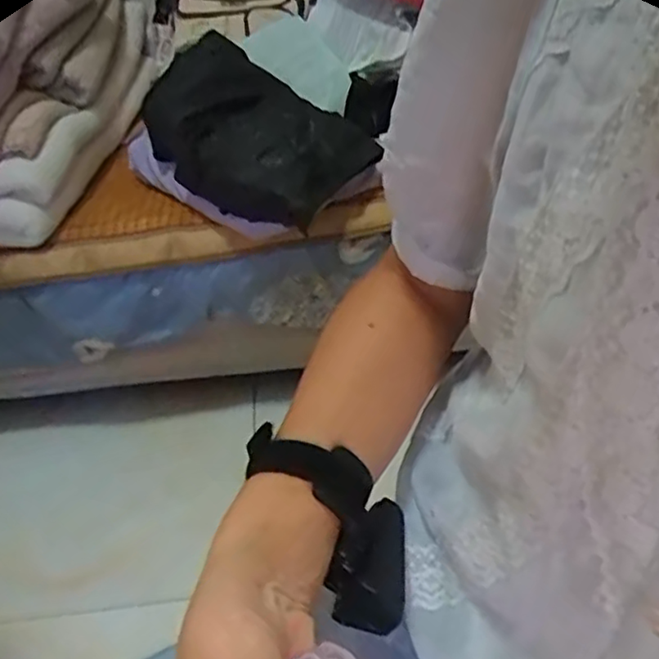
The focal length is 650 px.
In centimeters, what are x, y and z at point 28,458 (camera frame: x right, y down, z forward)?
(-56.1, 24.0, 121.3)

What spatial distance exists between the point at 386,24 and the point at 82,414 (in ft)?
3.017

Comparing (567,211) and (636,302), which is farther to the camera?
(567,211)

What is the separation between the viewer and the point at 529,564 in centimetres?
27.5

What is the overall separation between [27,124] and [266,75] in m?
0.379

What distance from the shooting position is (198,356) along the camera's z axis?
1.131m

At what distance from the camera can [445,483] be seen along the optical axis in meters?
0.373

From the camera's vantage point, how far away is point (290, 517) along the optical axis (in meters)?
0.305

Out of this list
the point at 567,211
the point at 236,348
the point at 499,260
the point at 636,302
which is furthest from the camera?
the point at 236,348

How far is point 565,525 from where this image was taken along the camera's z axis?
0.799ft

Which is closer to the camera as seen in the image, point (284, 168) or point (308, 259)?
point (284, 168)

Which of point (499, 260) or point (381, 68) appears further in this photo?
point (381, 68)

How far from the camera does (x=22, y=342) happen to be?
104.2 centimetres

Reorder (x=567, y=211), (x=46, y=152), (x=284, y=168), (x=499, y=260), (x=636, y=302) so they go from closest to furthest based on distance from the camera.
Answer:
(x=636, y=302) < (x=567, y=211) < (x=499, y=260) < (x=284, y=168) < (x=46, y=152)

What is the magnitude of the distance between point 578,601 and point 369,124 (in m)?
1.014

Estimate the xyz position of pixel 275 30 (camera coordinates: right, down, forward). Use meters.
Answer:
(-0.105, -0.576, 1.257)

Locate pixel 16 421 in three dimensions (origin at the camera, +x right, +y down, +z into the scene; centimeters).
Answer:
(-59.3, 17.4, 123.5)

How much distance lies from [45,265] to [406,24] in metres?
0.763

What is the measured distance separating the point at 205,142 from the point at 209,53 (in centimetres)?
18.0

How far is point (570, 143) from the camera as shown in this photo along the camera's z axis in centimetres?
22.3

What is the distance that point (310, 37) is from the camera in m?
1.269

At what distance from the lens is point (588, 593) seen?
9.58 inches

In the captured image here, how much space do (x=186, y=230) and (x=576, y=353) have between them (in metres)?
0.864
